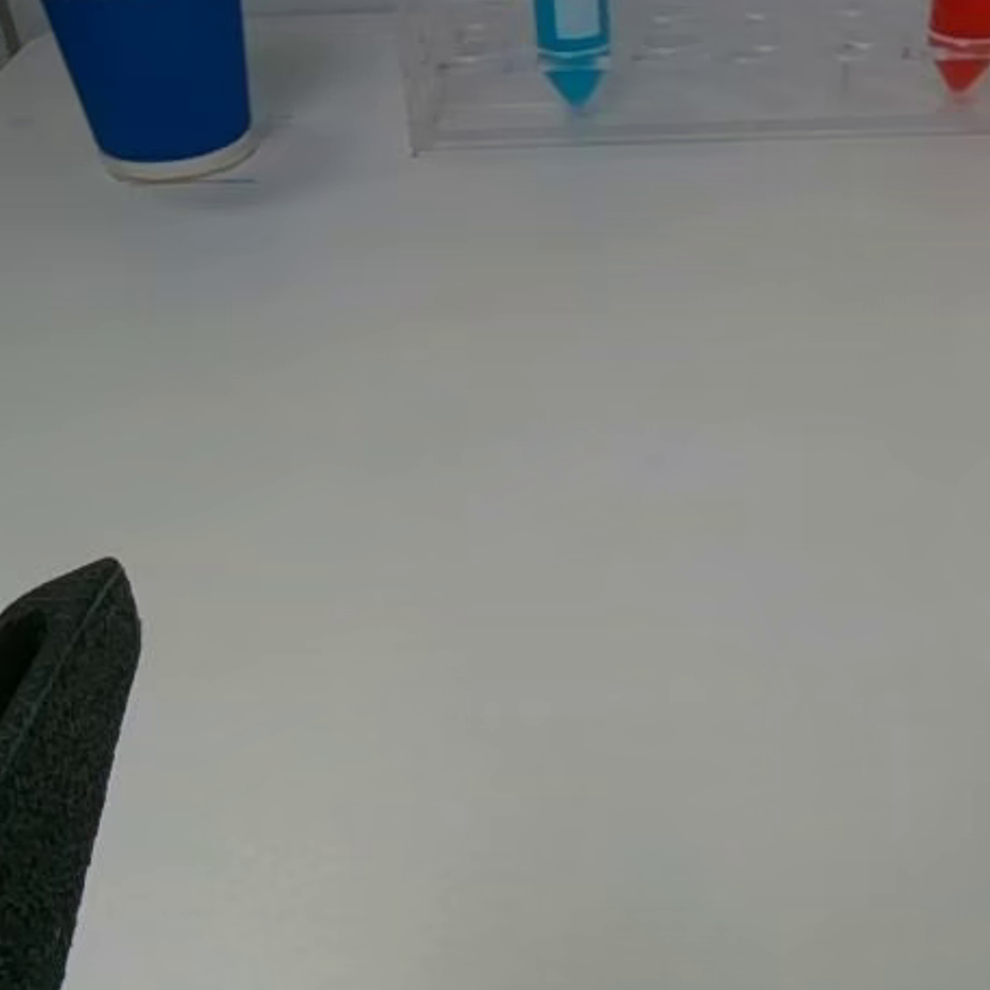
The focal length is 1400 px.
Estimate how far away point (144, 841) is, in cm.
28.2
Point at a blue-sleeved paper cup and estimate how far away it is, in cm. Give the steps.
Pixel: (148, 79)
Endpoints: (53, 31), (241, 17)
Size in pixels = √((241 − 53)² + (31 − 17)²) = 189 px
Real size ≈ 6.5 cm
Depth = focal length × real size / size in pixels = 1400 × 6.5 / 189 = 48.1 cm
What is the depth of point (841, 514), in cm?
35.2
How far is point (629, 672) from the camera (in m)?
0.313
